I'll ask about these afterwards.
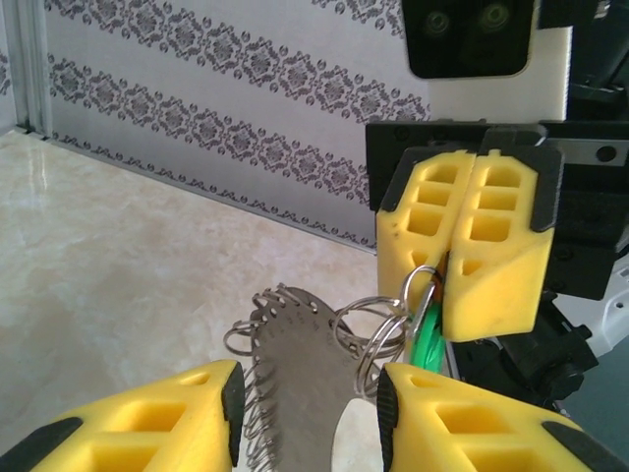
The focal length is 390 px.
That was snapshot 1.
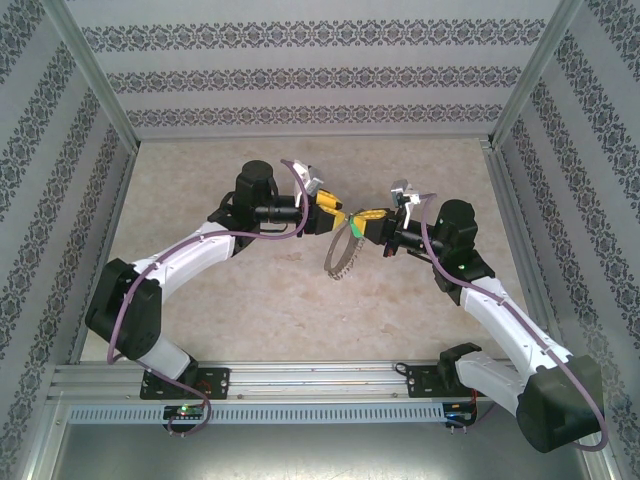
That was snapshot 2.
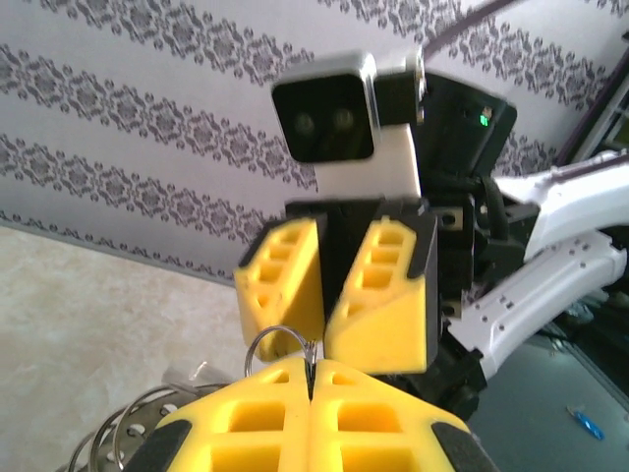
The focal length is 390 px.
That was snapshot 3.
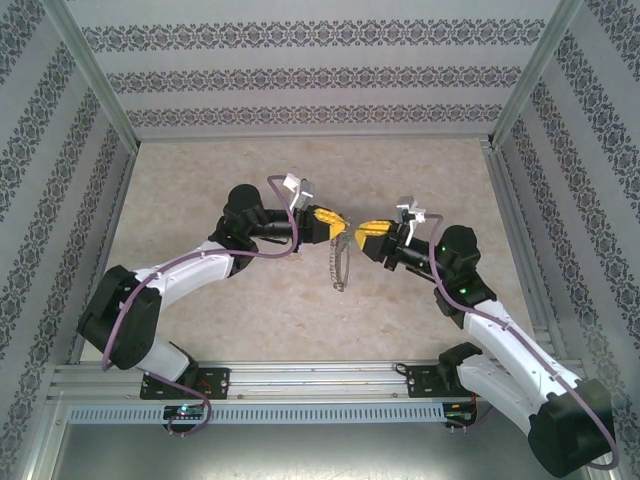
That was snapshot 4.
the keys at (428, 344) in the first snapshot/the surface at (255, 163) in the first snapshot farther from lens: surface at (255, 163) in the first snapshot
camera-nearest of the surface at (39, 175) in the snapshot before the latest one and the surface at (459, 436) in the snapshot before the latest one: surface at (459, 436) in the snapshot before the latest one
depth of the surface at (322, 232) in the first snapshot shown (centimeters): 72.5
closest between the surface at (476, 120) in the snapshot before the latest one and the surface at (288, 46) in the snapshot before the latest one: surface at (476, 120) in the snapshot before the latest one
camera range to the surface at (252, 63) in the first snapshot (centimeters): 58.8
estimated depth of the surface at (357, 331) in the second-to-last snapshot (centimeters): 11.8
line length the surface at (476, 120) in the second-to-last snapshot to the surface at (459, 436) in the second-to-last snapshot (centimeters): 20.2
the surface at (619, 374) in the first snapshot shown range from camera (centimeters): 59.4
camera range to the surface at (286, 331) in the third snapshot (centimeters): 13.5
